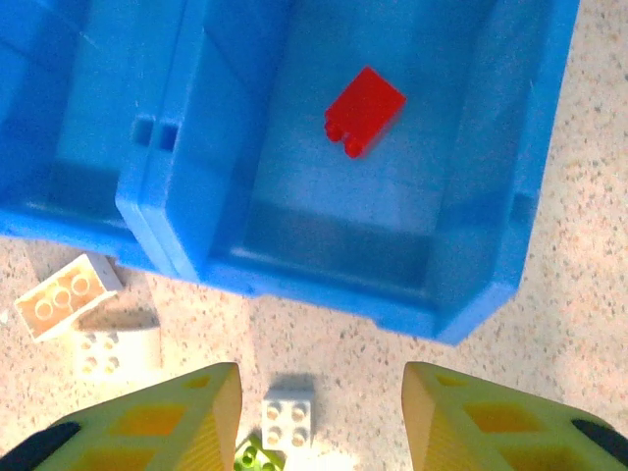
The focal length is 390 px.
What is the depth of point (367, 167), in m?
0.256
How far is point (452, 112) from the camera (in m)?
0.251
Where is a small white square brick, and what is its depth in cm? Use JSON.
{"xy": [289, 417], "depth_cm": 24.1}
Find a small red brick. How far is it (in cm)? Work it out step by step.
Position in the image: (363, 110)
Endpoints: (337, 142), (388, 82)
Size in the image = sqrt((388 - 337)**2 + (142 - 82)**2) = 79 px
Real size ~ 4.8 cm
Distance = focal length * real size / size in the image = 390 * 4.8 / 79 = 23.7 cm
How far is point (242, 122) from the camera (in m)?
0.220
